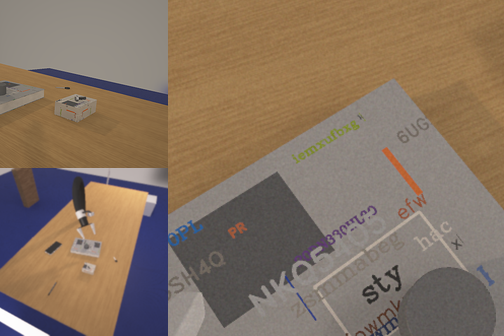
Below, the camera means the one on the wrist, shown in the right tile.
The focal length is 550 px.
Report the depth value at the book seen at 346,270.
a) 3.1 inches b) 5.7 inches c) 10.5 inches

c) 10.5 inches

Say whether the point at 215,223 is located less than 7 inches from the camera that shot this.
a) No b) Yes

a) No

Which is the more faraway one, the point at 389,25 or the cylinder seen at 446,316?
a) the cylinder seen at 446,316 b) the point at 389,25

b) the point at 389,25

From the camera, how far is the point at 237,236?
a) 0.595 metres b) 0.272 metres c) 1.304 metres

b) 0.272 metres

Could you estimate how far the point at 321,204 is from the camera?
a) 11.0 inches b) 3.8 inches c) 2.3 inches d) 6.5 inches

a) 11.0 inches

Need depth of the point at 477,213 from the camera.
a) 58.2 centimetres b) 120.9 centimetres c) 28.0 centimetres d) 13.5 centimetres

c) 28.0 centimetres

